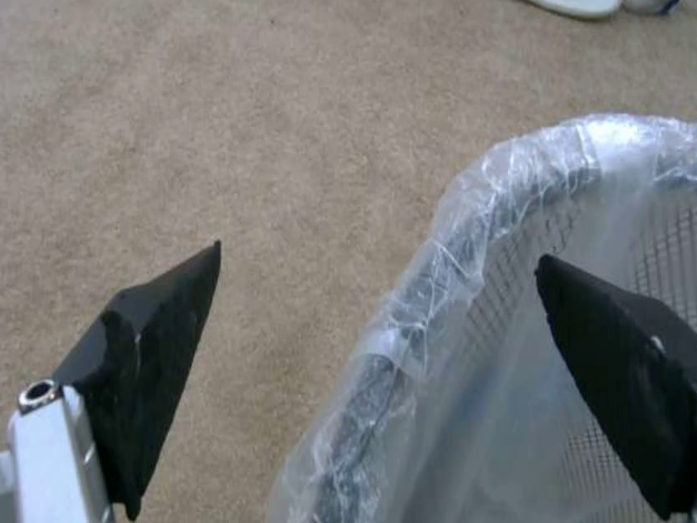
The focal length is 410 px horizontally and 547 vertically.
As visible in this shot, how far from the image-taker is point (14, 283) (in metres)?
0.38

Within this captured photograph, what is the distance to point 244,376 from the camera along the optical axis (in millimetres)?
354

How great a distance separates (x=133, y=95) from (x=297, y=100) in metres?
0.21

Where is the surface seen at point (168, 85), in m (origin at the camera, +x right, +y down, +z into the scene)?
(-0.243, -0.177, 0.540)

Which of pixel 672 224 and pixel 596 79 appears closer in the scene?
pixel 672 224

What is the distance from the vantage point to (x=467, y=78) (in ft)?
2.00

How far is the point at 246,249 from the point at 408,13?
0.46 m

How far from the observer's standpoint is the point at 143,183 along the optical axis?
0.45 m

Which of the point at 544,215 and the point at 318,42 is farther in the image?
the point at 318,42

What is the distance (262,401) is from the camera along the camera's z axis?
1.132ft

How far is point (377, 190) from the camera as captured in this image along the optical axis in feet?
1.57

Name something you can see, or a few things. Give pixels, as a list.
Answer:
- mesh bin [681,241]

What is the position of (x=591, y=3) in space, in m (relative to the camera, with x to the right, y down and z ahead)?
(0.442, -0.351, 0.724)

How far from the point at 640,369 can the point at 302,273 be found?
344mm

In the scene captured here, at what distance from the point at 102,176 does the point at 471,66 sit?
1.728ft

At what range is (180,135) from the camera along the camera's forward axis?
0.50 meters

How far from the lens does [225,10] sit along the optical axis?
0.64 m

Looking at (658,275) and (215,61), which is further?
(215,61)
